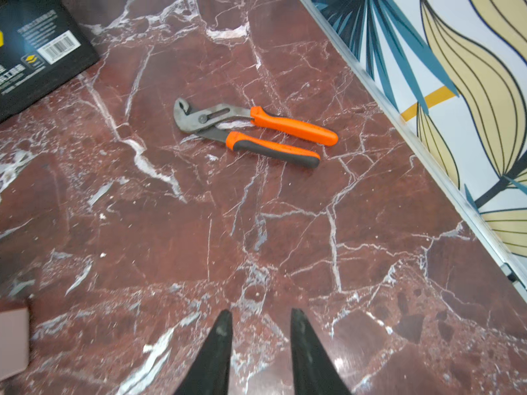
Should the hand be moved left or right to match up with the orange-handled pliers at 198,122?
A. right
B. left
B.
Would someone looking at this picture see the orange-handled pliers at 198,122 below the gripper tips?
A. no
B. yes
A.
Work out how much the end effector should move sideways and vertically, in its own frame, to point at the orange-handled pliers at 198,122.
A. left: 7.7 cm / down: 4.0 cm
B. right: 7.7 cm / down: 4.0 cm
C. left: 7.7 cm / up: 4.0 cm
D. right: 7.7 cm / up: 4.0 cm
C.
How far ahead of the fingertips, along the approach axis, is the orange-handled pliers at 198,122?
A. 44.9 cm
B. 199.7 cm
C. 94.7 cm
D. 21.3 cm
D.
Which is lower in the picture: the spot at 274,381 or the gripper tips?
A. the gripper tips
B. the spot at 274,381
B.
